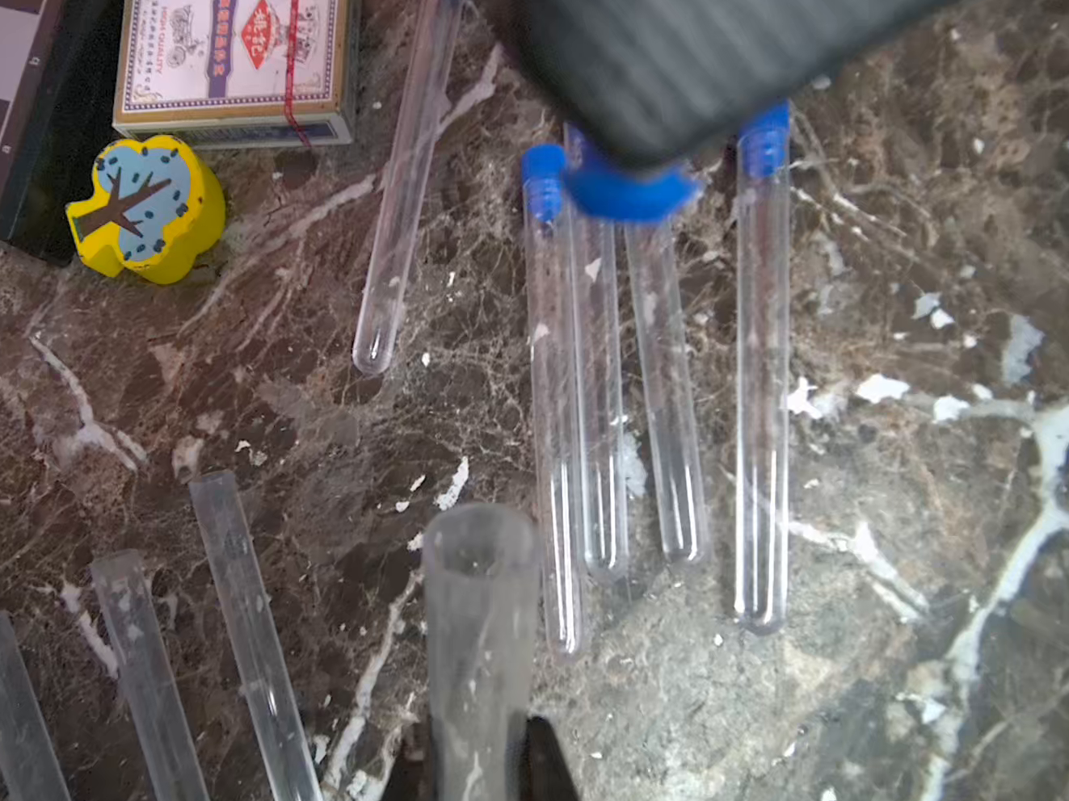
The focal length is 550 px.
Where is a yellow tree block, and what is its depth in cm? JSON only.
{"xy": [149, 220], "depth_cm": 20.1}
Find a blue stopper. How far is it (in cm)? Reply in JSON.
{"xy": [773, 133], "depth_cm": 17.5}
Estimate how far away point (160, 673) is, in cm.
19.6
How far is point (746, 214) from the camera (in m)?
0.18
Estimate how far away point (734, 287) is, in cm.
18.6
